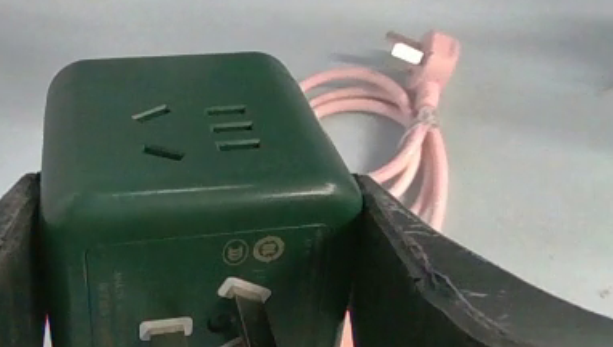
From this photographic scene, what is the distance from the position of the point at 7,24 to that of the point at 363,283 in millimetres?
461

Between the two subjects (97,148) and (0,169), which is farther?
(0,169)

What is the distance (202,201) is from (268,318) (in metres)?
0.027

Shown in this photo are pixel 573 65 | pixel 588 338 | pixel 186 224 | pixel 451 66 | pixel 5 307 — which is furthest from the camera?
pixel 573 65

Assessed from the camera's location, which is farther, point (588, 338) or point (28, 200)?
point (28, 200)

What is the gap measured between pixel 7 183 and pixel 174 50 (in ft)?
0.456

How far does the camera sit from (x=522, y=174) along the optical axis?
0.372 metres

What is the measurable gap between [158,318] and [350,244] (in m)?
0.036

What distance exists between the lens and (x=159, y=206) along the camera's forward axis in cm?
11.0

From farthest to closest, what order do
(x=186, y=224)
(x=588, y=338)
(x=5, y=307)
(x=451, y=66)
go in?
(x=451, y=66) → (x=186, y=224) → (x=5, y=307) → (x=588, y=338)

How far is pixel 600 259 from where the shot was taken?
343 millimetres

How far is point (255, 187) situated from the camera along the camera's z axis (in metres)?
0.115

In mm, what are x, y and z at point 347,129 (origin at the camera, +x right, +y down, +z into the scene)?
(22, -26, 401)

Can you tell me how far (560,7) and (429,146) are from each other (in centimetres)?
13.6

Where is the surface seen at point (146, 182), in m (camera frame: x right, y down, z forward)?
(-0.027, 0.001, 0.112)

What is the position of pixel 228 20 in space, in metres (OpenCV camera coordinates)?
(-0.054, -0.105, 0.464)

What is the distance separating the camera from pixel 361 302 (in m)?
0.126

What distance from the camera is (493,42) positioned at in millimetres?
421

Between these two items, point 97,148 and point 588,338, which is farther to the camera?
point 97,148

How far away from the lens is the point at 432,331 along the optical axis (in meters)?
0.088

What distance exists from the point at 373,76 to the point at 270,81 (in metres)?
0.262

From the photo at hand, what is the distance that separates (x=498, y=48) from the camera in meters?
0.418

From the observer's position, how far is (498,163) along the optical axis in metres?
0.377
